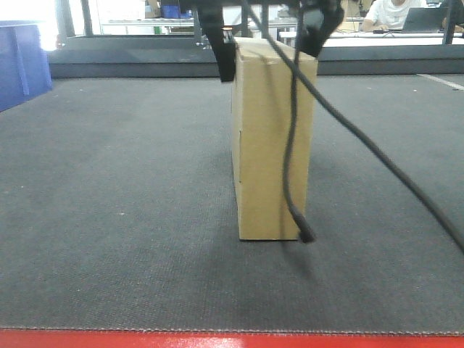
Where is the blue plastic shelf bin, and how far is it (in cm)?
(25, 69), 79.9 cm
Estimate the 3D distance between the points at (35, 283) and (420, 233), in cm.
32.5
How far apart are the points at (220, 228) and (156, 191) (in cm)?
11.4
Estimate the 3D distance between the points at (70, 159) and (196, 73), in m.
0.61
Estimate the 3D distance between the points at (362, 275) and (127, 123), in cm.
53.4
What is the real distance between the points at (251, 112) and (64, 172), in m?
0.32
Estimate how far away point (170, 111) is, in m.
0.75
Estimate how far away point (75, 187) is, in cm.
43.1
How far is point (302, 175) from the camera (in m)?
0.28
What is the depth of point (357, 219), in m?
0.35
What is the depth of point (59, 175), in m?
0.46
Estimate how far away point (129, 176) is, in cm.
45.6
